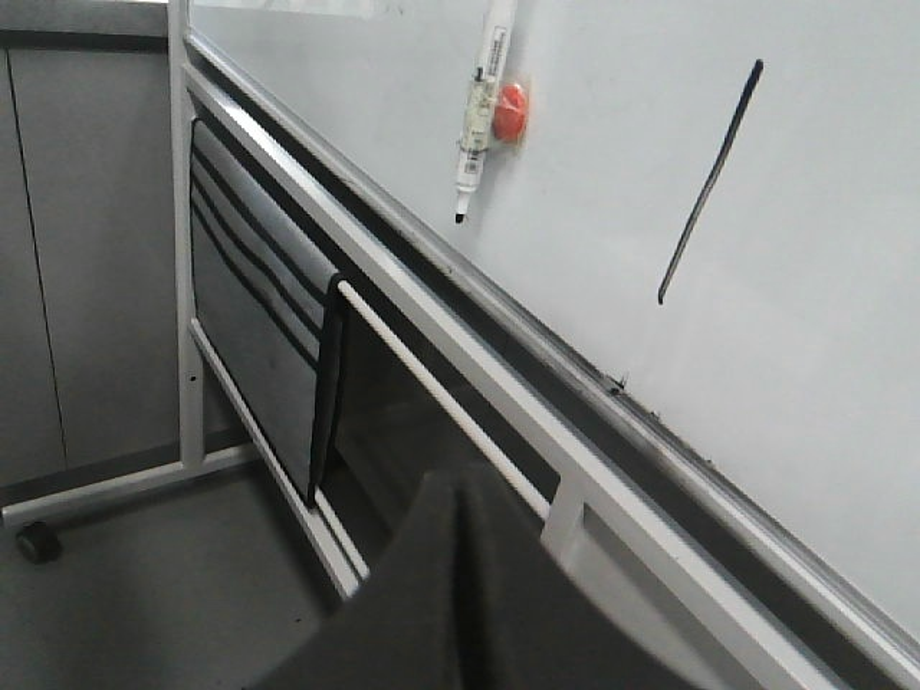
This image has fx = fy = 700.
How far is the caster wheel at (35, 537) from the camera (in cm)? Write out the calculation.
True span ≈ 6.6 cm
Edge pixels: (29, 525), (47, 561)
Span in the image = √((47 − 29)² + (561 − 525)²) = 40 px
Distance from the camera = focal length × true span ÷ span in the image = 700 × 6.6 ÷ 40 = 115.5 cm
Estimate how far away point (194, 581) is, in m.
1.164
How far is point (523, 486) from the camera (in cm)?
44.0
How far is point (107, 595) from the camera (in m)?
1.118
